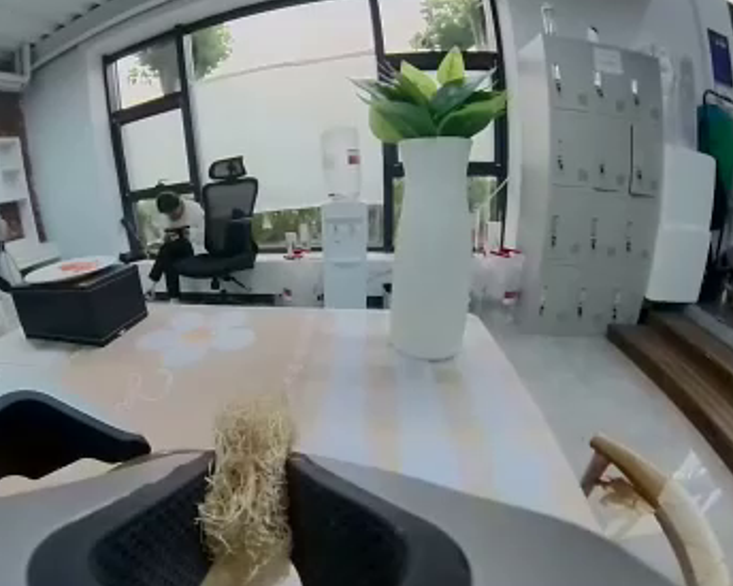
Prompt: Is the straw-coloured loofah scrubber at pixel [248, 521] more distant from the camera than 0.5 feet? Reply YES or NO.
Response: NO

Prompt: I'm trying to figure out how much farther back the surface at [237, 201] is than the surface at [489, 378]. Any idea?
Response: The surface at [237, 201] is farther by 6.5 feet.

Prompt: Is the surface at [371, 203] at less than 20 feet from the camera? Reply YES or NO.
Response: YES

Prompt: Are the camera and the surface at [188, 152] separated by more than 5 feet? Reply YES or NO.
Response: YES

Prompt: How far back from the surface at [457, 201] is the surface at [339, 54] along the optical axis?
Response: Roughly 6.5 feet farther from the camera.

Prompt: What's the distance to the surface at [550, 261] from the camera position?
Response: Somewhere near 7.0 feet.

